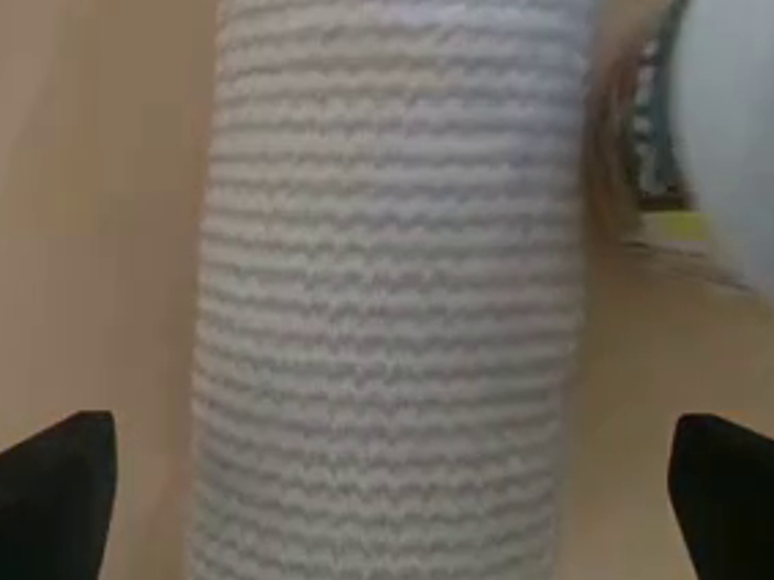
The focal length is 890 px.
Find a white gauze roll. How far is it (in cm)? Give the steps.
Pixel: (392, 272)
Endpoints: (206, 211), (578, 231)
Span in the image = √((578 - 206)² + (231 - 211)²) = 373 px
Physical span ≈ 4.9 cm
Distance = focal length · physical span / span in the image = 890 · 4.9 / 373 = 11.7 cm
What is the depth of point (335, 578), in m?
0.11
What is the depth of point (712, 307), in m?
0.14
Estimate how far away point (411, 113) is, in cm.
10.7
